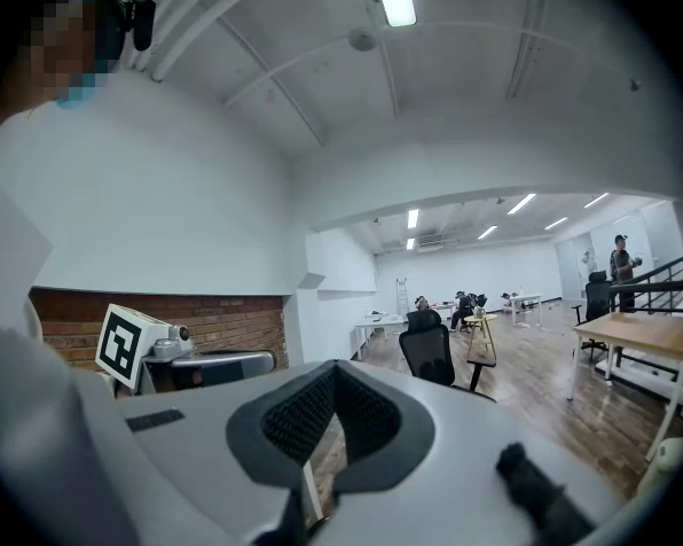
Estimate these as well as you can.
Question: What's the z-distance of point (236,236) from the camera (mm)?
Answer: 1173 millimeters

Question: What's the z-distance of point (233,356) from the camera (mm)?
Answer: 148 millimeters

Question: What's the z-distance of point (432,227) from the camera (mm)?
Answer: 5295 millimeters

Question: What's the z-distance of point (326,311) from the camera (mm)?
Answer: 2723 millimeters

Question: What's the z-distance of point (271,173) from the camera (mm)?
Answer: 1624 millimeters

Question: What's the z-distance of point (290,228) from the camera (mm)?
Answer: 1830 millimeters

